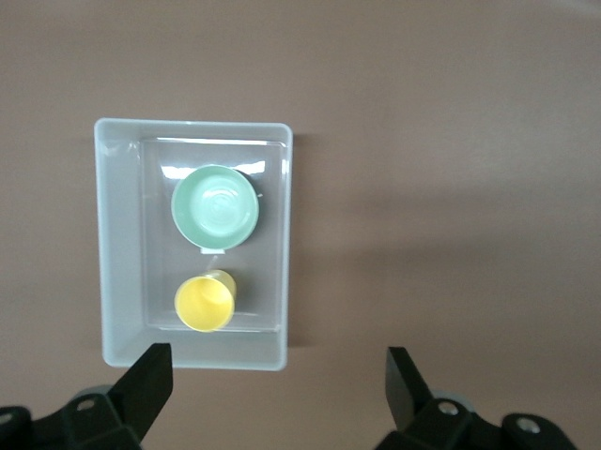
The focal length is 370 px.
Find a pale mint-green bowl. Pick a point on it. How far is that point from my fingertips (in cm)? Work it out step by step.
Where the fingertips would meet: at (280, 366), depth ~ 16.4 cm
Pale mint-green bowl: at (213, 201), depth ~ 55.6 cm
Ahead = object depth - fingertip depth = 55.6 - 16.4 = 39.2 cm
Right of the fingertips ~ -12.7 cm
Down from the fingertips ~ -10.5 cm
Total distance = sqrt(ahead**2 + right**2 + down**2) = sqrt(39.2**2 + (-12.7)**2 + (-10.5)**2) = 42.5 cm
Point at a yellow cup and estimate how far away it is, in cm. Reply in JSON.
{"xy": [205, 297], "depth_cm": 53.0}
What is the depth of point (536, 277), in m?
0.574
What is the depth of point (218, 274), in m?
0.529
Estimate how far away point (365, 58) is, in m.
0.533
